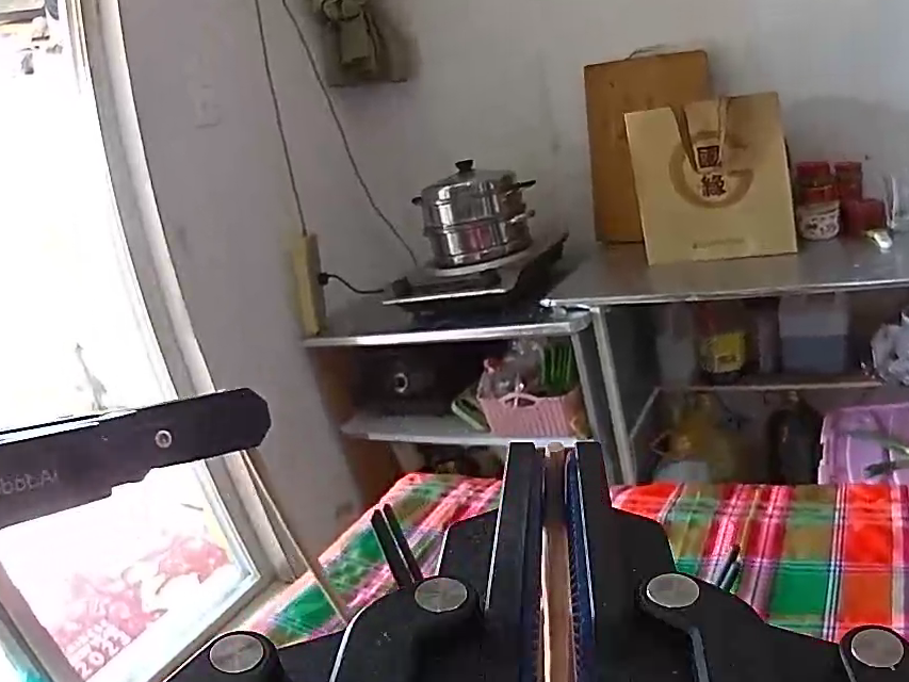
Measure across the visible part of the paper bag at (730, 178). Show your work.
Actual size ≈ 30.6 cm
Endpoints: (636, 191), (787, 171)
Size in pixels = sqrt((787 - 636)^2 + (191 - 171)^2) = 152 px
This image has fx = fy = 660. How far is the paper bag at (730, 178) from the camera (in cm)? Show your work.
Depth = focal length * actual size / size in pixels = 660 * 30.6 / 152 = 132.9 cm
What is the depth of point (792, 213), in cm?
122.1
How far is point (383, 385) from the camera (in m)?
1.63
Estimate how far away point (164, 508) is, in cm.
204.0
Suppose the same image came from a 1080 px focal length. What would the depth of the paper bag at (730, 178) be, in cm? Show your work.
Depth = focal length * actual size / size in pixels = 1080 * 30.6 / 152 = 217.4 cm
